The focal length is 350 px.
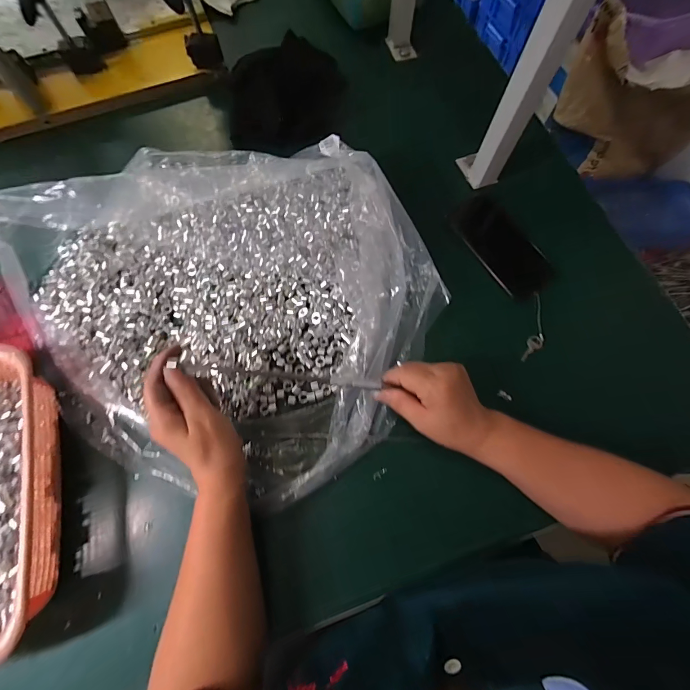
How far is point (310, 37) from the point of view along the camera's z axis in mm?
600

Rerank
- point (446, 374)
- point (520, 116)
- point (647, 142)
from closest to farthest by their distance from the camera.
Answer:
point (446, 374) → point (520, 116) → point (647, 142)

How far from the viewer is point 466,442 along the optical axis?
35.2 centimetres

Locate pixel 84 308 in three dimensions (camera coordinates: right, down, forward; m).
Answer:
(-0.322, -0.045, 0.429)

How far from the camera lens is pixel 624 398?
510 mm

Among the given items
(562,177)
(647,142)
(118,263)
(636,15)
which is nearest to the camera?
(118,263)

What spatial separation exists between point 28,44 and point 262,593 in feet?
2.966

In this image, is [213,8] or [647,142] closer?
[213,8]

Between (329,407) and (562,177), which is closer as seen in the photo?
(329,407)

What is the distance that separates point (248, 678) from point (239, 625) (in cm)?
3.6

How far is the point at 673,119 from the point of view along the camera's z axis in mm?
939

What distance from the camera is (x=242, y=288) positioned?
1.471 feet

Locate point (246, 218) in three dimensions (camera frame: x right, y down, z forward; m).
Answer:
(-0.130, -0.166, 0.458)

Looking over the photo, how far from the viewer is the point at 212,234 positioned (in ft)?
1.477

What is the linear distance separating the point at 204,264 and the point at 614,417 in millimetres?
643

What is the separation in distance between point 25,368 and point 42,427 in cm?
6.4

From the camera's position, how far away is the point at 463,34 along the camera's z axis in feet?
2.024

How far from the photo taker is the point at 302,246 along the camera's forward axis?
1.477 ft

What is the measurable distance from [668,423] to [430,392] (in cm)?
37.8

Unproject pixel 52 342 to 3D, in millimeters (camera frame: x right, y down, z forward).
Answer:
(-361, -4, 429)

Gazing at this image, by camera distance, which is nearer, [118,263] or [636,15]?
[118,263]

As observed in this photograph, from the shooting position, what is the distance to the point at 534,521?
37.2 cm

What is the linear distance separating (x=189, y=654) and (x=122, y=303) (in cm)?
37.4
